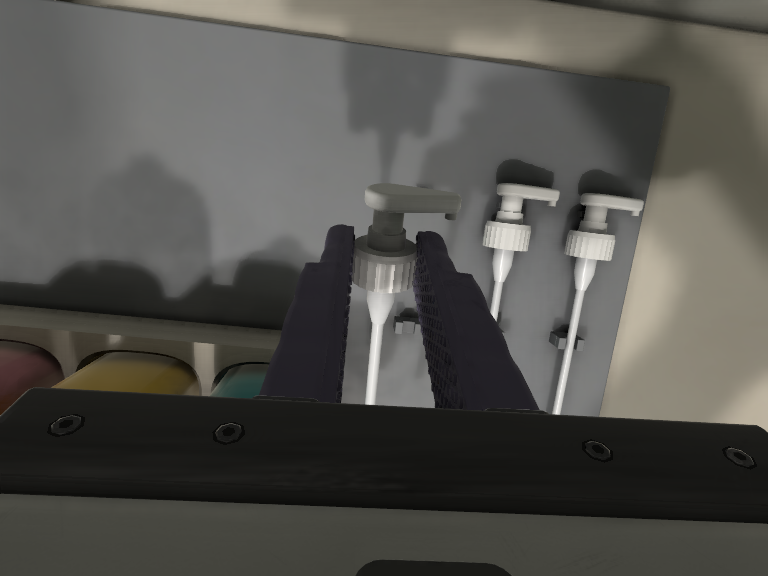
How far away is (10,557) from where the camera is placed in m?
0.05

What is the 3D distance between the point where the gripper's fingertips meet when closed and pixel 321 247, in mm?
107

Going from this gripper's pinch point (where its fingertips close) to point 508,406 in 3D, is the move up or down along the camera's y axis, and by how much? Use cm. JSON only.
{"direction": "down", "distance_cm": 4.1}

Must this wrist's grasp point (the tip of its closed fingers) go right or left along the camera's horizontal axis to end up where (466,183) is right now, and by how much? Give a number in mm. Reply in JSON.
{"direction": "right", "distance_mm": 55}

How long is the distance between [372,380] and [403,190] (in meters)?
0.10

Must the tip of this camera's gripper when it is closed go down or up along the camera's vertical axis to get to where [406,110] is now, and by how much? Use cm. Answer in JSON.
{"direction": "up", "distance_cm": 9.7}

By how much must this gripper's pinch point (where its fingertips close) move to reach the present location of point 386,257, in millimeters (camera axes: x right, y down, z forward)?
(1, 3, -23)

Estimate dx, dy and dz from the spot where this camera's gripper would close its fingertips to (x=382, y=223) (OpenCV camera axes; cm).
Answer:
(-0.1, -1.0, -2.1)

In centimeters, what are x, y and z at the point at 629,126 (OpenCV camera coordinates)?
(16.1, -10.6, 30.1)

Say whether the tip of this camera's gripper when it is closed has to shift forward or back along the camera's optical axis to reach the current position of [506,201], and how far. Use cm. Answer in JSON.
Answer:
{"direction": "forward", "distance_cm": 8.1}

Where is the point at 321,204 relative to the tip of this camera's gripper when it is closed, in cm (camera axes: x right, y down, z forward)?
(-4.1, -3.9, 9.3)

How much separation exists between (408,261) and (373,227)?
0.80 inches

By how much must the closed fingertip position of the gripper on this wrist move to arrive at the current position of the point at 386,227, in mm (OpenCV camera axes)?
(1, -9, -21)

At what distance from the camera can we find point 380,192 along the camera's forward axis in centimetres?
17.9

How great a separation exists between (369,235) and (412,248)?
19 millimetres

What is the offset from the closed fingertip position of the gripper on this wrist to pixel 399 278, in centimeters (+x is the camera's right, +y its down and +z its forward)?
(0.7, 1.2, -1.8)

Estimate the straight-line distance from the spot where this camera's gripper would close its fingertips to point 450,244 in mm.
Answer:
113

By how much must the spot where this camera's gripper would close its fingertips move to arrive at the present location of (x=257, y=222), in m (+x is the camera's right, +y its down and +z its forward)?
(-0.083, -0.027, 0.093)

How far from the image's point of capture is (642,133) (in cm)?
30.2

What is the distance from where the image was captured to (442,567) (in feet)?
0.17
